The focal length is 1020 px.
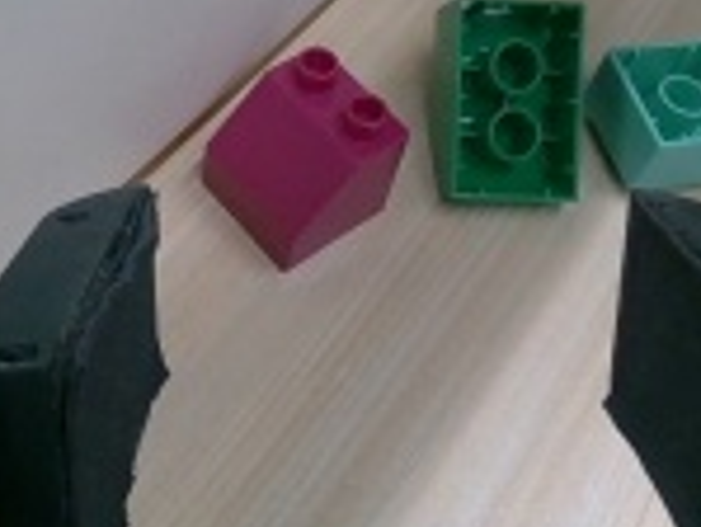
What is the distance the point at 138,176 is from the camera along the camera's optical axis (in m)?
0.238

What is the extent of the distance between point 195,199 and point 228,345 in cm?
3.9

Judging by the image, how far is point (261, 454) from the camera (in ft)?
0.680

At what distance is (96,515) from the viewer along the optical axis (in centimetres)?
8.3

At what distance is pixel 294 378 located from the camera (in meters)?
0.217

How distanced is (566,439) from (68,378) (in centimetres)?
16.3

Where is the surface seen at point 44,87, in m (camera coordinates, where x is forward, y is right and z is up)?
(0.172, -0.052, 0.030)

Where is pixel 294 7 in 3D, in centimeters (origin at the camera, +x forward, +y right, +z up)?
(24.8, -1.4, 6.3)

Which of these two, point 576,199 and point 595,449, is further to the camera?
point 576,199

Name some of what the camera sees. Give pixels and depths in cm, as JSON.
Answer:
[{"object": "magenta brick", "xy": [312, 157], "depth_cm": 21.9}]

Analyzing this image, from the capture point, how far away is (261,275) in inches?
9.04

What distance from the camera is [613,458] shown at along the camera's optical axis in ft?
0.725

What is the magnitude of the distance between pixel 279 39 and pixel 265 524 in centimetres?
12.0

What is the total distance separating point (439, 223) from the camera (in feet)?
0.807

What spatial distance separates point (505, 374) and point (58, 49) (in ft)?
0.388

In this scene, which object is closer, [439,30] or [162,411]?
[162,411]

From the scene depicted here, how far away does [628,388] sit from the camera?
0.108m

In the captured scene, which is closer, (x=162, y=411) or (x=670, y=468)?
(x=670, y=468)
